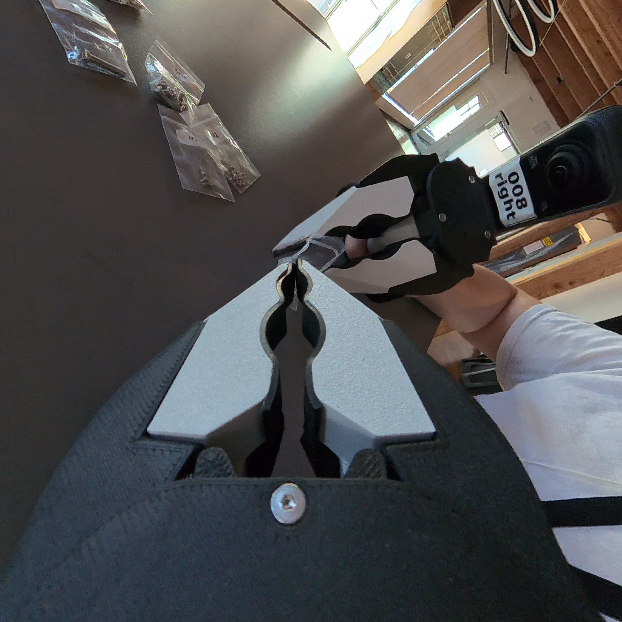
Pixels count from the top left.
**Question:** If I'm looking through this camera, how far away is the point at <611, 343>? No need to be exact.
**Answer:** Looks like 0.31m.

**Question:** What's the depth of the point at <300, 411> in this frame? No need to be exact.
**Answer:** Estimated at 0.18m.

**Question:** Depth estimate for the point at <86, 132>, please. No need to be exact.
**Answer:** Estimated at 0.14m.

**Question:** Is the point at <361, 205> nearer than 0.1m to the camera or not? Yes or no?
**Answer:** No.

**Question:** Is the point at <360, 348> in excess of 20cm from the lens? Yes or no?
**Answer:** No.

